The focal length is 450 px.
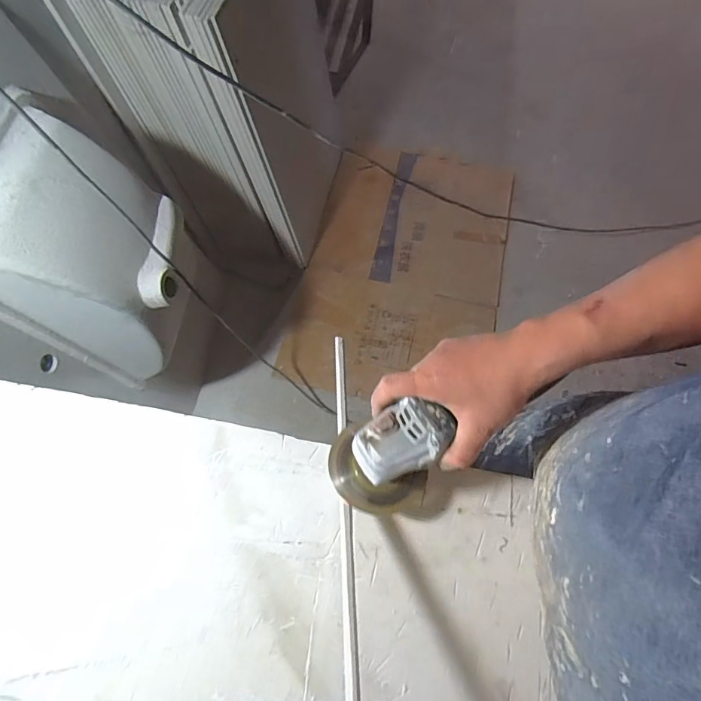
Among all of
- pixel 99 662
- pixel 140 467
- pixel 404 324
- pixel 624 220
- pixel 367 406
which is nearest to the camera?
pixel 99 662

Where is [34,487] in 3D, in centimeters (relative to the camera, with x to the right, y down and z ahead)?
(-30.9, 13.5, 45.5)

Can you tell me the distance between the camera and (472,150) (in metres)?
1.859

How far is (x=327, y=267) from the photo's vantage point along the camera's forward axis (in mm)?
1577

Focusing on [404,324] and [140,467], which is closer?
[140,467]

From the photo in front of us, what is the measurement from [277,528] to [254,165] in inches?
41.11

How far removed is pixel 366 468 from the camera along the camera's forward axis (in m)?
0.407

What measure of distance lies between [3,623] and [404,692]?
1.164 ft

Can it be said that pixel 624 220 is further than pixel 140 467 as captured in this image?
Yes

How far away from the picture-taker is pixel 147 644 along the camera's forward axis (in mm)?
399

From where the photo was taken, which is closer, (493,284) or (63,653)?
(63,653)

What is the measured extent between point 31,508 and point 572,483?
48.7cm

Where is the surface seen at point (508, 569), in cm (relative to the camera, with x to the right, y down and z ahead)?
(15.6, 21.5, 43.7)

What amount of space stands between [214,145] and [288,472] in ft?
3.257

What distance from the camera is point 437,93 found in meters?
2.207

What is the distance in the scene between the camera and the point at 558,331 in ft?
1.206

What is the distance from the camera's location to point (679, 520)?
0.195m

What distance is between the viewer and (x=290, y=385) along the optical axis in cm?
140.3

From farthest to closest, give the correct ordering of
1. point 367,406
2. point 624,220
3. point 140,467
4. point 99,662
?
point 624,220 → point 367,406 → point 140,467 → point 99,662

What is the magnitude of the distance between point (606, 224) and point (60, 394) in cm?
193.1

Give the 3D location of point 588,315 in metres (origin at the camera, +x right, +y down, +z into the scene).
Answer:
(0.195, -0.029, 0.362)

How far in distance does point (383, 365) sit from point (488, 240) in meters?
0.650

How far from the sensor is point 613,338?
35.5cm
